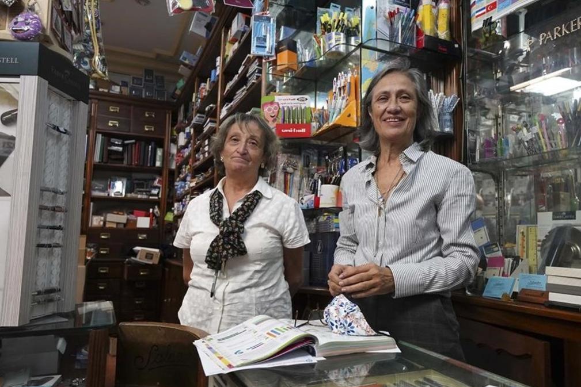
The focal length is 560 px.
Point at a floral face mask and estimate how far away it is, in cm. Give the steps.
Pixel: (346, 318)
Edges: (327, 305), (376, 335)
Apparent span = √((376 - 327)² + (335 - 305)²) = 57 px
True span ≈ 12.6 cm
Depth = focal length · true span / apparent span = 560 · 12.6 / 57 = 123.8 cm
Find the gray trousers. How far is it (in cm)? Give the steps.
Pixel: (417, 320)
Edges: (352, 299), (458, 336)
Apparent span = √((458 - 352)² + (336 - 299)²) = 112 px
True span ≈ 29.2 cm
Depth = focal length · true span / apparent span = 560 · 29.2 / 112 = 146.0 cm
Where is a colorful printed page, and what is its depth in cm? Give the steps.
Pixel: (253, 342)
Edges: (198, 347), (310, 335)
Apparent span = √((310 - 198)² + (347 - 335)²) = 113 px
True span ≈ 23.0 cm
Depth = focal length · true span / apparent span = 560 · 23.0 / 113 = 114.0 cm
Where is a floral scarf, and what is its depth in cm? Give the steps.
Pixel: (228, 229)
Edges: (212, 291), (250, 192)
Apparent span = √((250 - 212)² + (291 - 192)²) = 106 px
True span ≈ 34.4 cm
Depth = focal length · true span / apparent span = 560 · 34.4 / 106 = 181.7 cm
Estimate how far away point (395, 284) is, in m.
1.401
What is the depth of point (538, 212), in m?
2.005
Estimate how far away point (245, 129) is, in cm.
201.7
